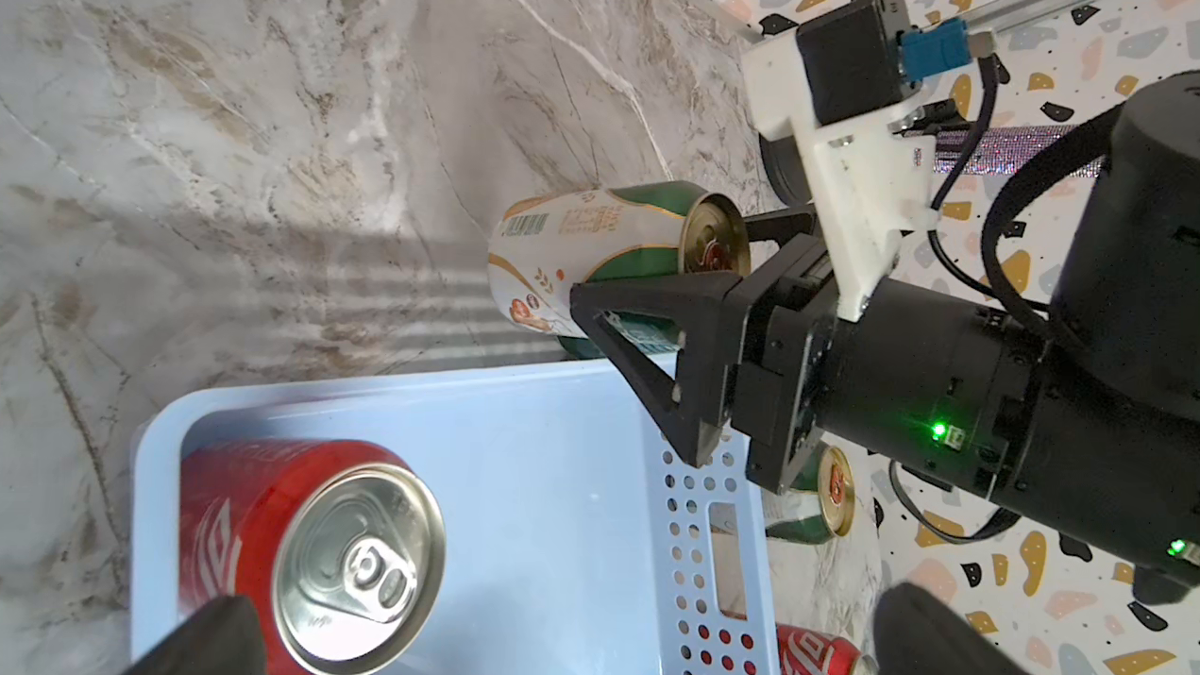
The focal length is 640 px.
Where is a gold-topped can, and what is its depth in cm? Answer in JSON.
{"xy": [662, 227], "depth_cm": 24.2}
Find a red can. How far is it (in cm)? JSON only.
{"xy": [309, 523], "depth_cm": 17.6}
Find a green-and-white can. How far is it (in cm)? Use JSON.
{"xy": [813, 511], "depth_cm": 39.5}
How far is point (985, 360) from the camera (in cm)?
18.6
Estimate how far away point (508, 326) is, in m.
0.384
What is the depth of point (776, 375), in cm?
19.9
